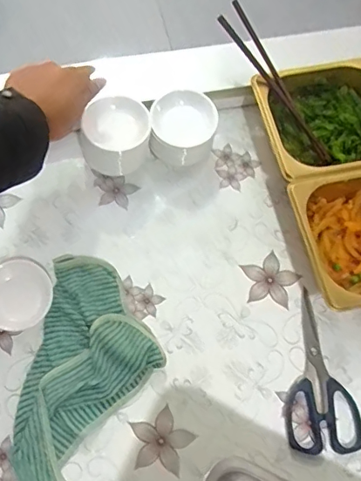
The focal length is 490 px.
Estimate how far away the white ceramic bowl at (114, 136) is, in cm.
63.8
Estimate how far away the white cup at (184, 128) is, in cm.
64.1
